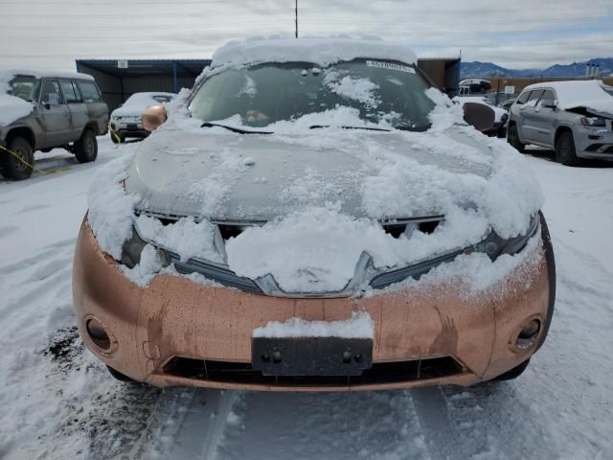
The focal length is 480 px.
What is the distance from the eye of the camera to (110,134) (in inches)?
615

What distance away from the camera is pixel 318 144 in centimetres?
231

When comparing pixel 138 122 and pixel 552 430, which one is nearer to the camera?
pixel 552 430

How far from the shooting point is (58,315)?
3.01 meters

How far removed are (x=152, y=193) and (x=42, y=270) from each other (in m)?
2.43

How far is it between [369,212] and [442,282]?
0.35m

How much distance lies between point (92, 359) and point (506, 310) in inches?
81.1

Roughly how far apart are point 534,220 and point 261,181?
3.73 feet

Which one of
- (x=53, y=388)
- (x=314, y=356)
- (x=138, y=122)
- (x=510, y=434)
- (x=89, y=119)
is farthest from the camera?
(x=138, y=122)

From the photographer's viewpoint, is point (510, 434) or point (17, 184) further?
point (17, 184)

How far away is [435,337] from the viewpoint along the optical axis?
63.9 inches

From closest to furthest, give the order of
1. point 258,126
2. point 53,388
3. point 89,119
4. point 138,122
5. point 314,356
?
point 314,356 < point 53,388 < point 258,126 < point 89,119 < point 138,122

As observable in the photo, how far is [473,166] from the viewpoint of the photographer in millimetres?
2105

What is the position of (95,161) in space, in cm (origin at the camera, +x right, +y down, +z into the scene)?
(-487, -158, 1110)

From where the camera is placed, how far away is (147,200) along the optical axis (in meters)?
1.86

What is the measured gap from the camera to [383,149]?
2273mm

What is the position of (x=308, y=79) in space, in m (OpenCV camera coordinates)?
(0.02, -0.95, 3.05)

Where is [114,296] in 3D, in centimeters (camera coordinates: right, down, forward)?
(-69, 24, 173)

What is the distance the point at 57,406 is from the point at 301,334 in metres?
1.30

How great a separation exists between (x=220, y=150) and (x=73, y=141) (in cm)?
926

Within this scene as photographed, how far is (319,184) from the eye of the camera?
1857mm

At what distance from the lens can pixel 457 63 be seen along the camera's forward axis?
17953 millimetres

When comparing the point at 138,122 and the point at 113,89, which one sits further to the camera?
the point at 113,89
